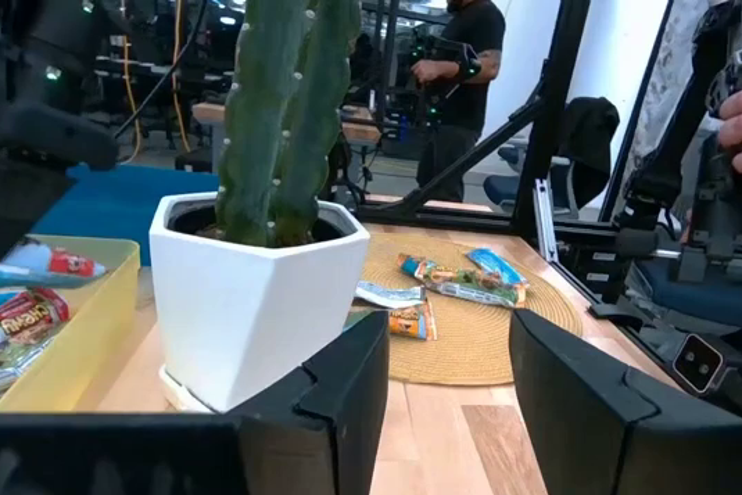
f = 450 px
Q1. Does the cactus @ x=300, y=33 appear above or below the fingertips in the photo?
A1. In the photo, the cactus @ x=300, y=33 is above the fingertips.

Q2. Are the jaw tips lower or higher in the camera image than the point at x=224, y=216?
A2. In the camera image, the jaw tips appear lower than the point at x=224, y=216.

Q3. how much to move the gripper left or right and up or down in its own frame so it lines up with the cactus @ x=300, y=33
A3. Go 7.2 centimeters left and 8.5 centimeters up.

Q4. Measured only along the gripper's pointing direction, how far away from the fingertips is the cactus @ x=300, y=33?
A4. The cactus @ x=300, y=33 is 17.4 centimeters ahead.

